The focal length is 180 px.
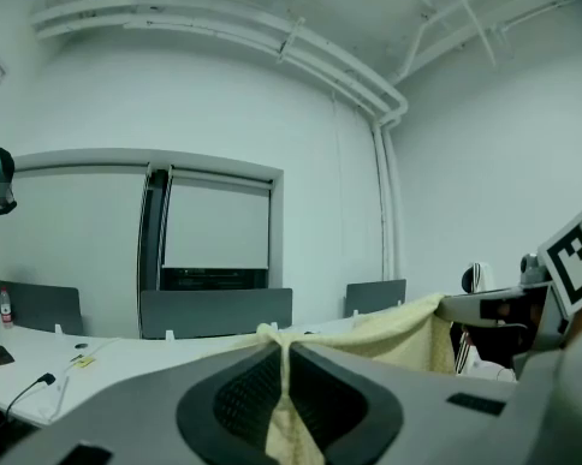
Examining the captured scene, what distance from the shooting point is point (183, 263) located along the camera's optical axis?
99.1 centimetres

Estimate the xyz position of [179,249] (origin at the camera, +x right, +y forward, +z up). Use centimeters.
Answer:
(-67.5, 99.4, -9.0)

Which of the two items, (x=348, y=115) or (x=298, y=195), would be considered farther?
(x=348, y=115)

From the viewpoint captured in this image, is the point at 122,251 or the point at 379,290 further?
the point at 379,290

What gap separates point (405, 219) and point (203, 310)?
192.8cm

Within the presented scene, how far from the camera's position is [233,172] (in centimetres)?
117.7

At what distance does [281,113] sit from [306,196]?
0.692 meters

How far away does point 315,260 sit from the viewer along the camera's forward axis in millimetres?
1214

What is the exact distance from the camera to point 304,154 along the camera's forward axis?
52.03 inches

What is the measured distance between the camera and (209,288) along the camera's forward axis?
3.515 feet

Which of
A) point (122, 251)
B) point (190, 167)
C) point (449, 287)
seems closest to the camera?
point (122, 251)

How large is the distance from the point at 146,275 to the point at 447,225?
2358 millimetres

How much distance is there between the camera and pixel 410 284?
1567mm

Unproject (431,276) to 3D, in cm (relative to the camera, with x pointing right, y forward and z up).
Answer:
(130.5, 142.0, -38.0)

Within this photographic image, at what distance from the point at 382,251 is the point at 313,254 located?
2.655ft

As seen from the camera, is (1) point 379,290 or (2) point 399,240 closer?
(1) point 379,290

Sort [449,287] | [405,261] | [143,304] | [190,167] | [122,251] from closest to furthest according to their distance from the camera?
1. [143,304]
2. [122,251]
3. [190,167]
4. [449,287]
5. [405,261]

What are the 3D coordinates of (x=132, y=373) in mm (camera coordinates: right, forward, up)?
(-545, 384, -466)

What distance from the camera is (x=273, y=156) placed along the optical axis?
1.190 m

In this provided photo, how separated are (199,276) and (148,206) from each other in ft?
1.831

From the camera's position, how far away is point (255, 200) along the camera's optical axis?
4.198 feet

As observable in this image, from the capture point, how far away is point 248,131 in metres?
1.136

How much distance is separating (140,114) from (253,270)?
126.2cm
